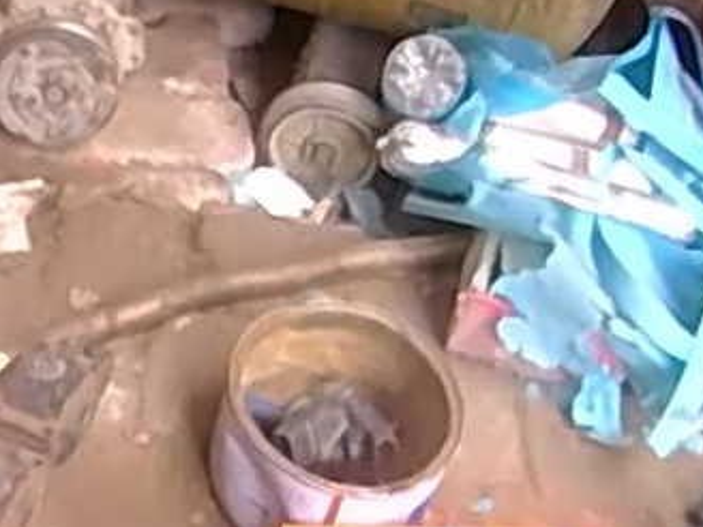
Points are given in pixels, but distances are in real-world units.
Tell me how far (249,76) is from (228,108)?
0.434 ft

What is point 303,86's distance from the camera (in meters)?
1.10

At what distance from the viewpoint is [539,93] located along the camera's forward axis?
1.07 metres

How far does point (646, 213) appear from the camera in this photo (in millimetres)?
1097

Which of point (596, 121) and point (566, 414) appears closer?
point (566, 414)

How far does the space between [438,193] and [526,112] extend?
0.12m

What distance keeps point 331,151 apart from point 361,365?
253 millimetres

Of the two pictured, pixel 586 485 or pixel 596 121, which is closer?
pixel 586 485

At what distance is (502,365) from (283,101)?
28.9 centimetres

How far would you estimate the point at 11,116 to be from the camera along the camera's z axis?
3.366 feet

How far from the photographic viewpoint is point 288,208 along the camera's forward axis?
110.8 cm

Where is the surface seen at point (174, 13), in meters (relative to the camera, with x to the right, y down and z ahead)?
(-0.169, -0.238, 1.236)

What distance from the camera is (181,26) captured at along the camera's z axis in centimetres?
123.2

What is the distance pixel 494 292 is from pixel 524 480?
0.430 ft

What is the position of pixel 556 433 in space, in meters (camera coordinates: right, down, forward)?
(0.145, 0.121, 0.977)

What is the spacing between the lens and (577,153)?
3.656 ft

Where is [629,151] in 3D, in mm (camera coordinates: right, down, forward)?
(219, -90, 1063)

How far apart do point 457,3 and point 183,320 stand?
0.32 meters

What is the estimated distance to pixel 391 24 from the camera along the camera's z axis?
1.05 meters

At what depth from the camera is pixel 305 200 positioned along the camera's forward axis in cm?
111.3
